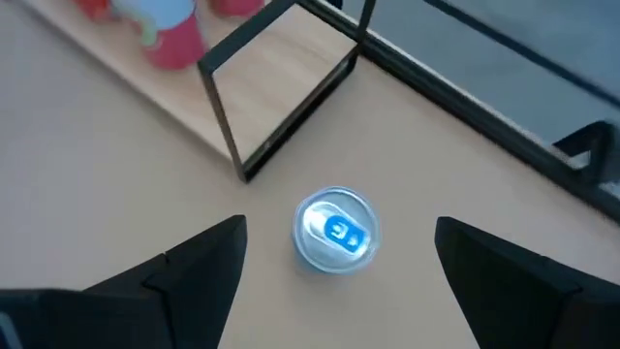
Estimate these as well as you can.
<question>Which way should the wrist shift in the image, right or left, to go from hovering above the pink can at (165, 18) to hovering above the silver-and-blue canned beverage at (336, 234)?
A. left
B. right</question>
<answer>B. right</answer>
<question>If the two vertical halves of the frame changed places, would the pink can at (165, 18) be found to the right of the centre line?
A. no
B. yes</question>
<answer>B. yes</answer>
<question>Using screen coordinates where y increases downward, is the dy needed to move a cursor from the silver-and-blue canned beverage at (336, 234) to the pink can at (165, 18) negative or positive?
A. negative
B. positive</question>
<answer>A. negative</answer>
